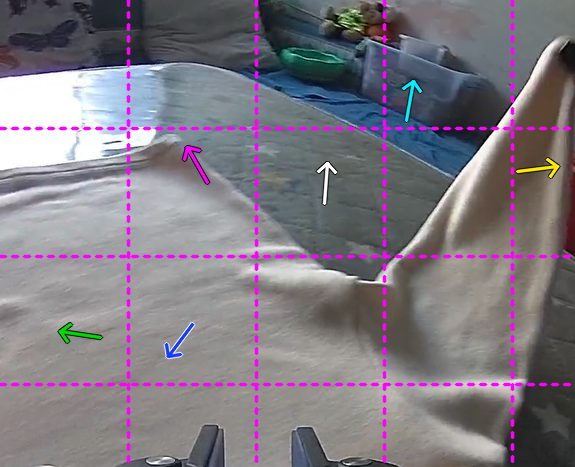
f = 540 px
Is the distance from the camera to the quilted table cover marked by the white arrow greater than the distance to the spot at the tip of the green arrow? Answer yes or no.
yes
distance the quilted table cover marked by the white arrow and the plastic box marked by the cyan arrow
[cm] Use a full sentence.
Going straight from the quilted table cover marked by the white arrow to the plastic box marked by the cyan arrow covers 171.1 cm.
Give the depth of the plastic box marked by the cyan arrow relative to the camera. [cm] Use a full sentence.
By my estimate, the plastic box marked by the cyan arrow is 202.9 cm from the camera.
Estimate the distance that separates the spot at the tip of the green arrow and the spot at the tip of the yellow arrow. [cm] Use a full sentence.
Measured point to point, the spot at the tip of the green arrow and the spot at the tip of the yellow arrow are 25.7 cm apart.
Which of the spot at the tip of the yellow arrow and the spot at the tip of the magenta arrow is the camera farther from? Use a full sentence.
From the camera's viewpoint, the farther of the spot at the tip of the yellow arrow and the spot at the tip of the magenta arrow is the spot at the tip of the magenta arrow.
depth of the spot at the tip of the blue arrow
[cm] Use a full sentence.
Looking through the camera, the spot at the tip of the blue arrow is about 21.7 cm away.
